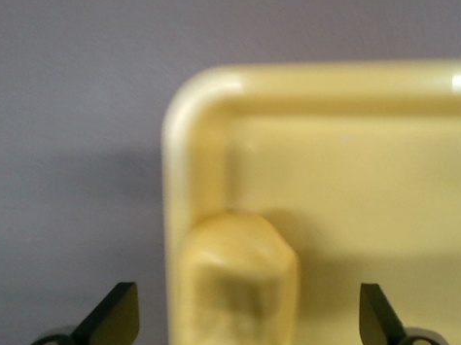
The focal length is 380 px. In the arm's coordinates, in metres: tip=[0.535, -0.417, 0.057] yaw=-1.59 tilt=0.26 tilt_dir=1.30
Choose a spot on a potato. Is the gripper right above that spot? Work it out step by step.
Potato: pixel (238, 301)
Spot straight below the gripper: (266, 286)
Gap right in the image ≈ -0.014 m
Gap up in the image ≈ -0.007 m
Image right, in the arm's axes = (cos(yaw), sin(yaw)) = (cos(-1.59), sin(-1.59)) = (-0.019, -1.000)
Image up, in the arm's axes = (-sin(yaw), cos(yaw)) = (1.000, -0.019)
Move = gap right × image right + gap up × image up = -0.014 × (-0.019, -1.000) + (-0.007) × (1.000, -0.019) = (-0.007, 0.014) m
Target = tip + move = (0.535, -0.417) + (-0.007, 0.014) = (0.528, -0.403) m
Distance to move = √((-0.007)² + 0.014²) = 0.016 m
Lined up (within 0.02 m)? 0.016 < 0.02, so yes
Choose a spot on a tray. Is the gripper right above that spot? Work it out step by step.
Tray: pixel (397, 190)
Spot straight below the gripper: (266, 286)
Gap right in the image ≈ 0.065 m
Gap up in the image ≈ 0.045 m
Image right, in the arm's axes = (cos(yaw), sin(yaw)) = (cos(-1.59), sin(-1.59)) = (-0.019, -1.000)
Image up, in the arm's axes = (-sin(yaw), cos(yaw)) = (1.000, -0.019)
Move = gap right × image right + gap up × image up = 0.065 × (-0.019, -1.000) + 0.045 × (1.000, -0.019) = (0.044, -0.066) m
Target = tip + move = (0.535, -0.417) + (0.044, -0.066) = (0.579, -0.483) m
Distance to move = √(0.044² + (-0.066)²) = 0.079 m
Lined up (within 0.02 m)? 0.079 ≥ 0.02, so no
